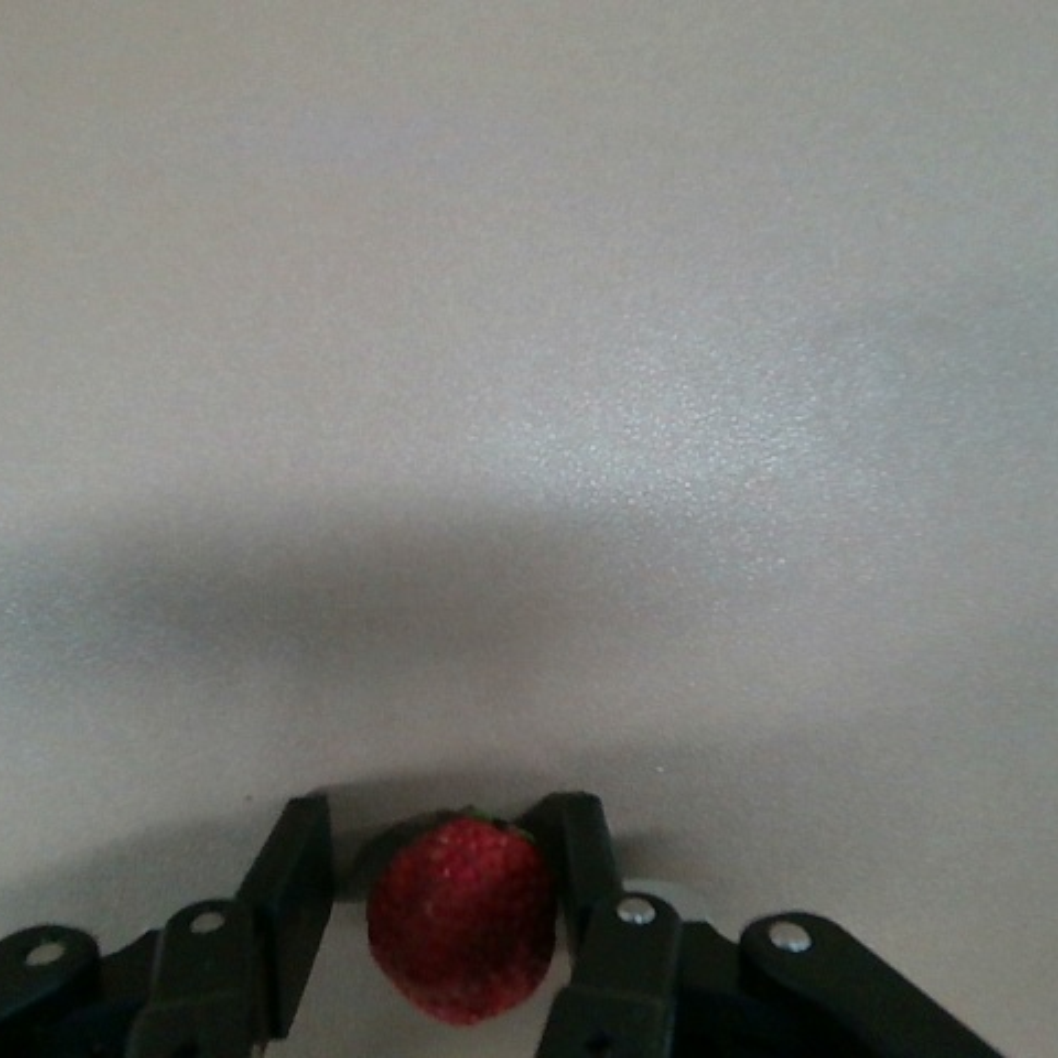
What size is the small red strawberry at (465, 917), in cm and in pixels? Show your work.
Real size ≈ 3.1 cm
Endpoints: (414, 841), (522, 1002)
Size in pixels = √((522 - 414)² + (1002 - 841)²) = 194 px
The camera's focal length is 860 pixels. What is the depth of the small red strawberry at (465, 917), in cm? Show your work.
Depth = focal length × real size / size in pixels = 860 × 3.1 / 194 = 13.7 cm
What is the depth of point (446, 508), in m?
0.152
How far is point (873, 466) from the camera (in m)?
0.152
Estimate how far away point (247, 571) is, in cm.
15.2
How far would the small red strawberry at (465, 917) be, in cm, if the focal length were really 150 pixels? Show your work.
Depth = focal length × real size / size in pixels = 150 × 3.1 / 194 = 2.4 cm
